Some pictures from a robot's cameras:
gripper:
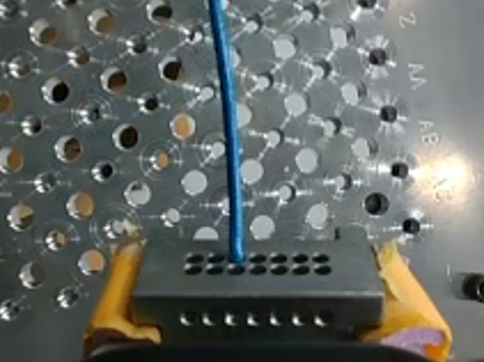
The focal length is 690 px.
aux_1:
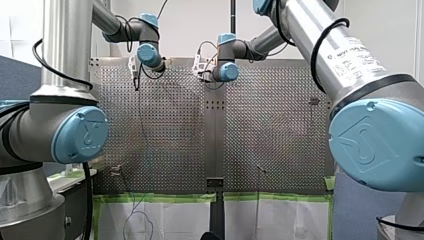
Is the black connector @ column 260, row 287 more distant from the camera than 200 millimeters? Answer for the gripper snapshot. no
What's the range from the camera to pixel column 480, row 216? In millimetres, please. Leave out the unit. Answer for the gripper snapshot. 240
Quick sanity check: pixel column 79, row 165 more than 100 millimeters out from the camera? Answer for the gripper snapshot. yes
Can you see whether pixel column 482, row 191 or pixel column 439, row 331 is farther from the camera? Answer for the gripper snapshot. pixel column 482, row 191
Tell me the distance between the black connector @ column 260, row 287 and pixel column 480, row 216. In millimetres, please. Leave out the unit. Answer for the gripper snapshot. 150
